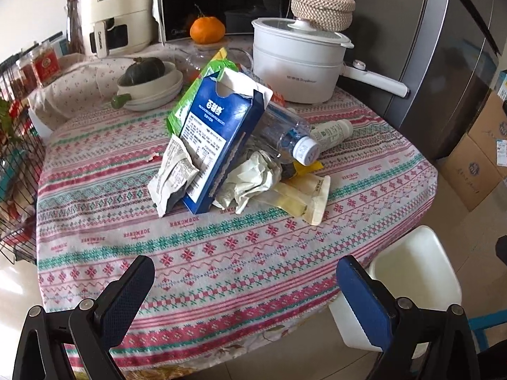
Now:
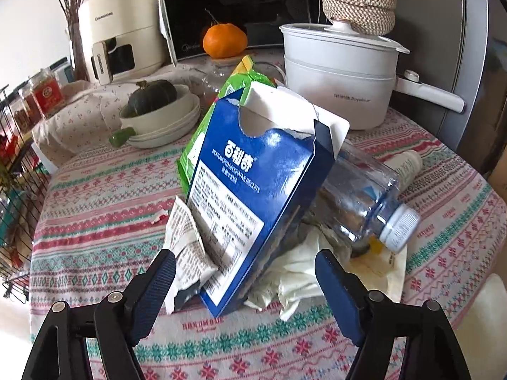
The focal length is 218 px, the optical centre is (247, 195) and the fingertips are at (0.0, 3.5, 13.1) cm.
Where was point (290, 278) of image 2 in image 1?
[242, 183]
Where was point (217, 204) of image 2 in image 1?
[199, 135]
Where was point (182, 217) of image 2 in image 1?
[176, 147]
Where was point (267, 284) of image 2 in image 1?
[228, 191]
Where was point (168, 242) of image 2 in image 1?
[163, 167]
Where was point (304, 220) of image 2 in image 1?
[251, 149]
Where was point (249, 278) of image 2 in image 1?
[217, 178]
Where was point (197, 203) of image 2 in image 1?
[186, 137]
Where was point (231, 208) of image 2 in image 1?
[208, 135]
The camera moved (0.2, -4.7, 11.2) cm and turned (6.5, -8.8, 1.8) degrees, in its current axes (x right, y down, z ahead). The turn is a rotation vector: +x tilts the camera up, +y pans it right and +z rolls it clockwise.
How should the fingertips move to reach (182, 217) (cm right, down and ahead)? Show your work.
Same point in image 1: (176, 147)
Lens distortion: too large to triangulate
Estimated depth ≈ 16.3 cm
Right of the camera ≈ -5.0 cm
Down from the camera ≈ 1.7 cm
Offset = (right, down, depth) - fingertips = (-5.0, 1.7, 16.3) - (0.0, 3.5, 13.1) = (-5.0, -1.8, 3.2) cm
Between the fingers? no
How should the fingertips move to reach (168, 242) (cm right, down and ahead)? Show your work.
Same point in image 1: (163, 167)
Lens distortion: too large to triangulate
Estimated depth ≈ 17.1 cm
Right of the camera ≈ -6.6 cm
Down from the camera ≈ 4.0 cm
Offset = (right, down, depth) - fingertips = (-6.6, 4.0, 17.1) - (0.0, 3.5, 13.1) = (-6.6, 0.5, 4.0) cm
Between the fingers? no
